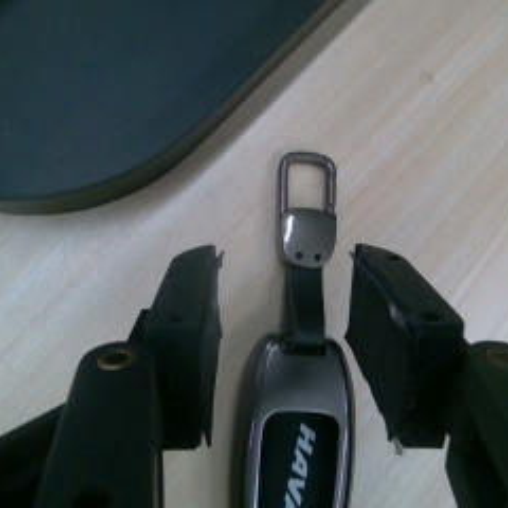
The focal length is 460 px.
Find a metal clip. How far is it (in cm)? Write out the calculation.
Location: (307, 223)
Opposite edges: (307, 153), (307, 267)
Size in the image = 267 − 153 = 114 px
Real size ≈ 4.3 cm
Distance from the camera = focal length × real size ÷ size in the image = 460 × 4.3 ÷ 114 = 17.4 cm
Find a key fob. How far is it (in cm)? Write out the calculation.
Location: (295, 403)
Opposite edges: (238, 422), (352, 422)
Size in the image = 352 − 238 = 114 px
Real size ≈ 3.7 cm
Distance from the camera = focal length × real size ÷ size in the image = 460 × 3.7 ÷ 114 = 14.9 cm
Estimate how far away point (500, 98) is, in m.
0.188
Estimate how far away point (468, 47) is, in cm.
18.7
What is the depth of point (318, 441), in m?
0.146
